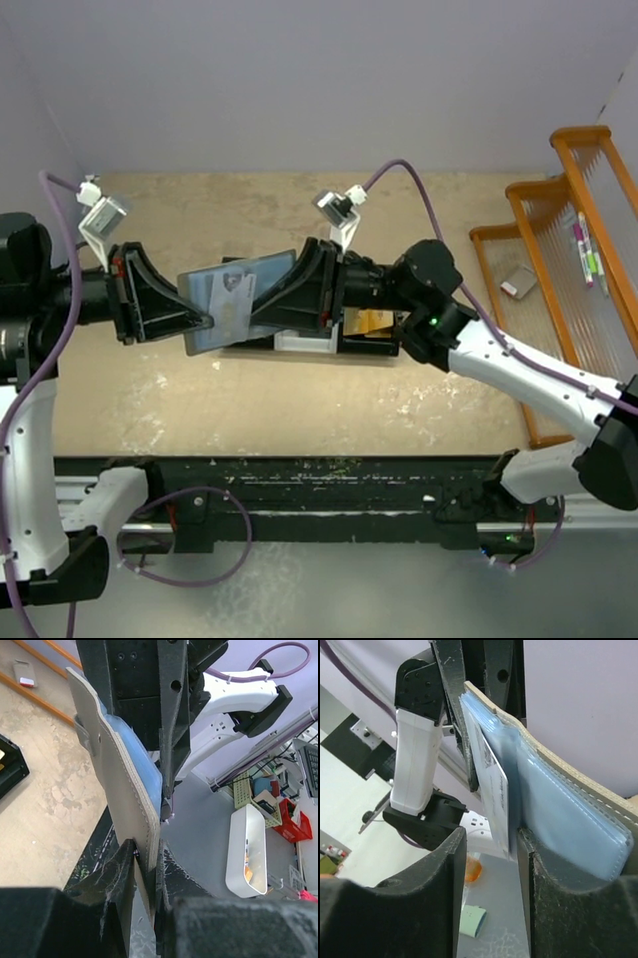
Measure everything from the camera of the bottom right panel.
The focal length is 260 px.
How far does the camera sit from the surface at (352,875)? About 242.2 centimetres.
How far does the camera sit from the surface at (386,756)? About 116.6 centimetres.
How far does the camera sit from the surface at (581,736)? About 61.3 centimetres.
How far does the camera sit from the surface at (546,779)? About 9.8 centimetres.
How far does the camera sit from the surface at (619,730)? About 57.4 centimetres.
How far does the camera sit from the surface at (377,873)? About 253.6 centimetres.
